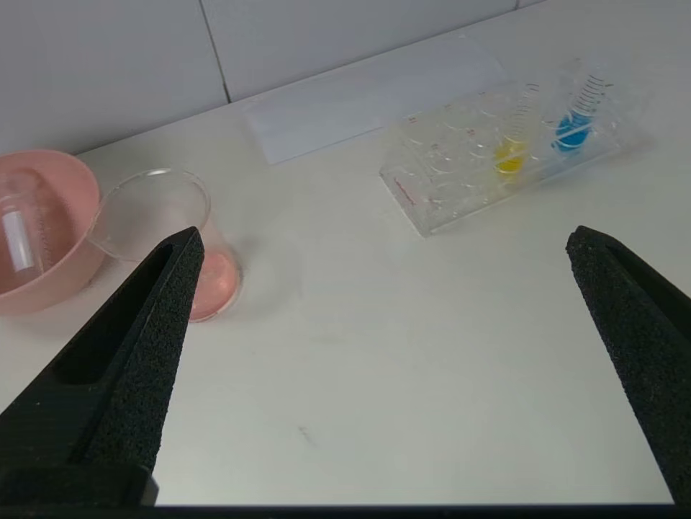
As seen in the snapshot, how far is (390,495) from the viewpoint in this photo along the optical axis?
1.055ft

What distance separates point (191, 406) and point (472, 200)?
0.989 ft

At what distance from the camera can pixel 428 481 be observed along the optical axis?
32.5 centimetres

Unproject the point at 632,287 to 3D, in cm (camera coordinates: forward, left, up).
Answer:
(9.3, -5.8, -0.6)

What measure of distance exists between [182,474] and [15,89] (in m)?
0.37

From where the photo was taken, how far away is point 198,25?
0.45 meters

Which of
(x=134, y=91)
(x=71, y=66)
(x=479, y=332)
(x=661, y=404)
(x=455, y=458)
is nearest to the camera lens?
(x=661, y=404)

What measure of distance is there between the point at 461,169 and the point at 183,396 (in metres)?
0.29

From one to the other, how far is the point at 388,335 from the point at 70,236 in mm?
307

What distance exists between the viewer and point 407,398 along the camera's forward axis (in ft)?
1.17

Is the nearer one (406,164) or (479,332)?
(479,332)

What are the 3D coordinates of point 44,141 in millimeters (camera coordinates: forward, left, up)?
(475, 309, 121)

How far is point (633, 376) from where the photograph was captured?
92 millimetres

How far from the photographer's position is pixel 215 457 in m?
0.34

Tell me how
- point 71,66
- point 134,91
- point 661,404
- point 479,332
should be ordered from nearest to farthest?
point 661,404 < point 479,332 < point 71,66 < point 134,91

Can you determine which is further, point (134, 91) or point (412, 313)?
point (134, 91)

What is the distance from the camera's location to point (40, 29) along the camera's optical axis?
0.40m

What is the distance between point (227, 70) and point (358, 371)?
35.4 cm

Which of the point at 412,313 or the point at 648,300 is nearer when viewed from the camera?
the point at 648,300

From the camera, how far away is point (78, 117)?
0.47 metres

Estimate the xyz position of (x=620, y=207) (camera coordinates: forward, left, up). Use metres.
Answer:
(0.439, -0.264, 0.049)

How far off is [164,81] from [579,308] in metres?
0.46

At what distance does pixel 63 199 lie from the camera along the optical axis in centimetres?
42.7
